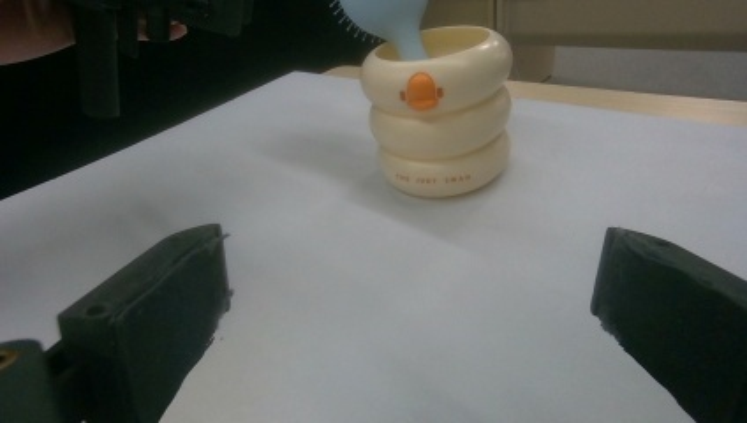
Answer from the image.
Q1. Jaw opening for the orange beak at (420, 89) (centimetres)? Round it. Digits only.
A1. 2

Q2. Camera-to-orange beak at (420, 89) range (centimetres)? Round it. Digits only.
A2. 23

Q3. Estimate the distance between the camera and the cup at (437, 113). I need it in centimetres. Round it. Digits only.
A3. 24

Q4. How much is the distance from the brush at (393, 22) to the cup at (437, 113) (centimetres)? Round it. Digits only.
A4. 7

Q5. At what distance from the camera does the brush at (393, 22) appear (centimetres)? Round it. Digits only.
A5. 25

